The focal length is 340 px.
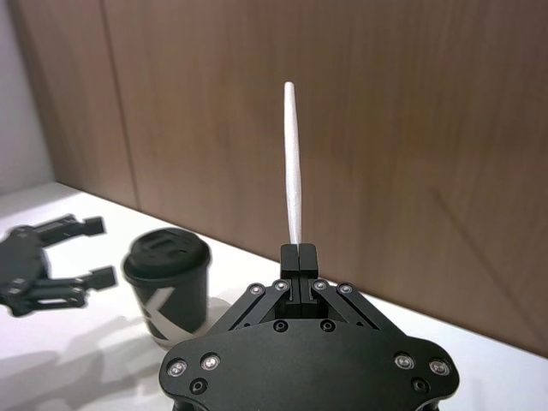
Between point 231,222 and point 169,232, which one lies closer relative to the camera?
point 169,232

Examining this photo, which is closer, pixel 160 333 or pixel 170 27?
pixel 160 333

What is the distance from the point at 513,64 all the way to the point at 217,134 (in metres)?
0.358

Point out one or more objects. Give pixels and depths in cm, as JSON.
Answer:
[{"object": "wooden wall panel", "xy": [410, 128], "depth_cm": 33.9}]

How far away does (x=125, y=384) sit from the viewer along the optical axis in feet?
1.079

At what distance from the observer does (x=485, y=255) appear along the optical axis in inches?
13.17

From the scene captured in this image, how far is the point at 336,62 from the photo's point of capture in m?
0.362

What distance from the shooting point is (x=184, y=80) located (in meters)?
0.495

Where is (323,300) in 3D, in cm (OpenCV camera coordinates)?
(2.1, 4.2, 14.8)

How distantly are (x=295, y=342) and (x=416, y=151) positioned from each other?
285 mm

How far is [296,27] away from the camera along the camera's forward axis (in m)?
0.375

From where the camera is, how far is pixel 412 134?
1.113ft

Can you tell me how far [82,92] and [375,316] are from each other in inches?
28.25

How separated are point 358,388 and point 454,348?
32.3 centimetres

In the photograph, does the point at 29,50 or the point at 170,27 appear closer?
the point at 170,27

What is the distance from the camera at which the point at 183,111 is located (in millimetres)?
517

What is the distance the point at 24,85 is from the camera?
737mm

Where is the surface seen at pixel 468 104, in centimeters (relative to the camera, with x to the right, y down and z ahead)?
(17.5, -9.2, 30.3)
